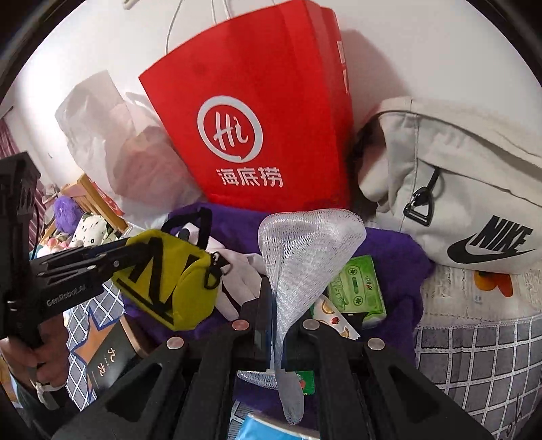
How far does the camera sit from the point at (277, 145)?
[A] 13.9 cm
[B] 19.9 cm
B
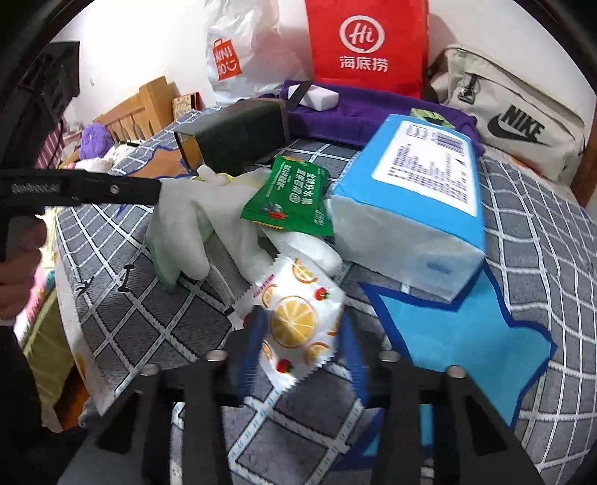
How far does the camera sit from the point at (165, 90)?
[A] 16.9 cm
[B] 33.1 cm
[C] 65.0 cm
C
